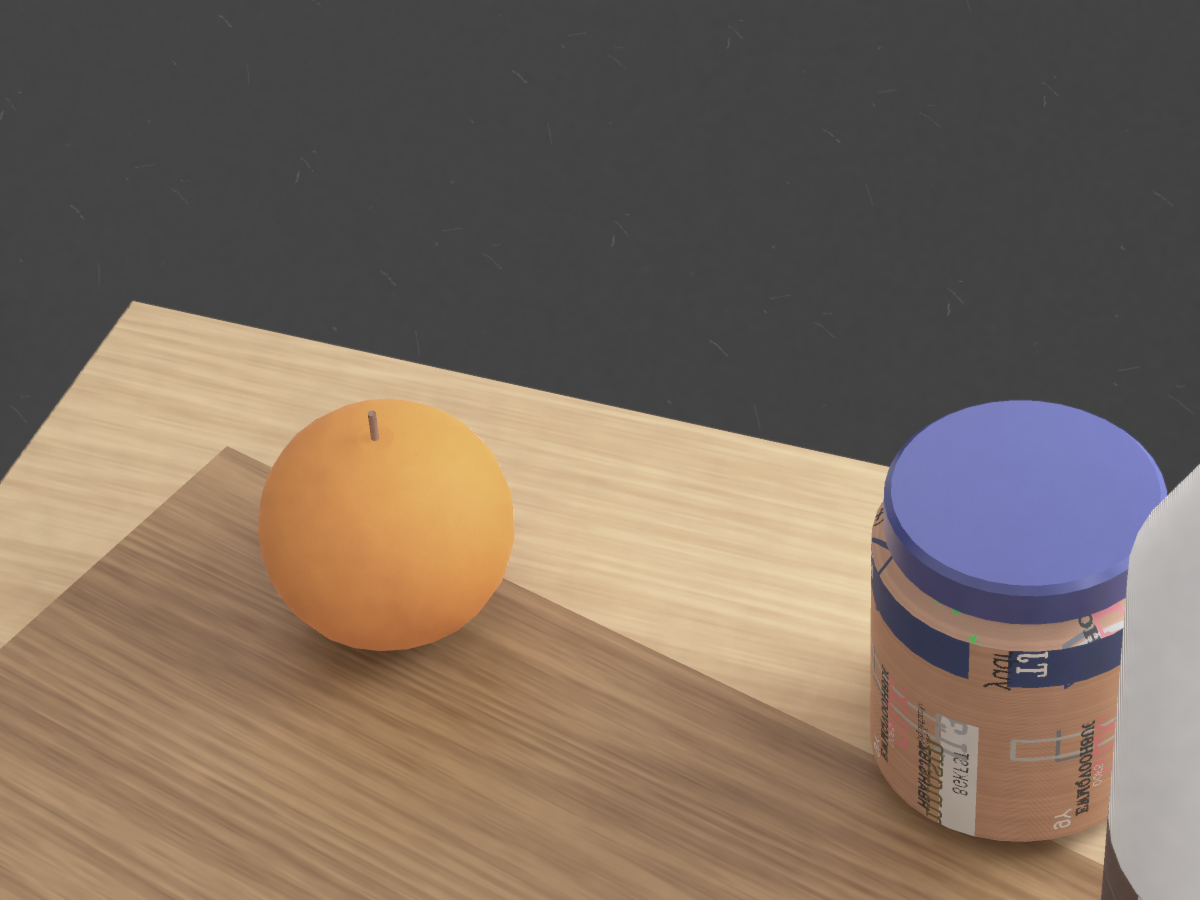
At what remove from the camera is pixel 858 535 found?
3.457 ft

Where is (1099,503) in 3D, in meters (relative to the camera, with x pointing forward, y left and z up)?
(0.908, -0.138, -0.015)

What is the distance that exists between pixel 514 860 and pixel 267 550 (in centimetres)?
12.3

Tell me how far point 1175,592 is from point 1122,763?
0.194 ft

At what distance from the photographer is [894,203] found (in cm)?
258.8

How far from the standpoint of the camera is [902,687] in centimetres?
93.3

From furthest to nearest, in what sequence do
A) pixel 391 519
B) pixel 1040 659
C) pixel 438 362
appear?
pixel 438 362, pixel 391 519, pixel 1040 659

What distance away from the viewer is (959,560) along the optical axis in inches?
35.21

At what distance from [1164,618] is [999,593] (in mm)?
196

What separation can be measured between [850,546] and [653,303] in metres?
1.472

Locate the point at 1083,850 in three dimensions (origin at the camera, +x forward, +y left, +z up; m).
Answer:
(0.954, -0.140, -0.116)

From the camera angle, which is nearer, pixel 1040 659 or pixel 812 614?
pixel 1040 659

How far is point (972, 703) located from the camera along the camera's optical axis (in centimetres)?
91.5

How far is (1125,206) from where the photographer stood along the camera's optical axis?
257.0 centimetres

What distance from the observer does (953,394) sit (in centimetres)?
242.2

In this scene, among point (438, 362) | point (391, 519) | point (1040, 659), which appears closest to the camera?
point (1040, 659)

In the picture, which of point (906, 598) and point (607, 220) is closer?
point (906, 598)

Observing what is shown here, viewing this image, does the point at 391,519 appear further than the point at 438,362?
No

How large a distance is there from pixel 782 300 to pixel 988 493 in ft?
5.255

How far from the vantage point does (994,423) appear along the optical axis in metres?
0.934

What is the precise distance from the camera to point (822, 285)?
252.0 centimetres

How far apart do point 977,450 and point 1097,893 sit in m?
0.133

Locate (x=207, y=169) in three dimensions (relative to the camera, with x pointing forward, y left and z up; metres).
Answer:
(2.665, 0.317, 0.227)
